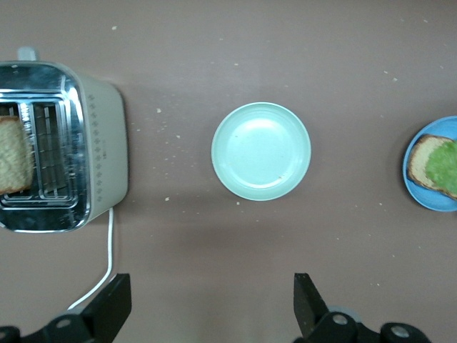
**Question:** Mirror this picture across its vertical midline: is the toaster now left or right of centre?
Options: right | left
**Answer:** right

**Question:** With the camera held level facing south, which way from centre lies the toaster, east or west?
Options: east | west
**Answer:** east

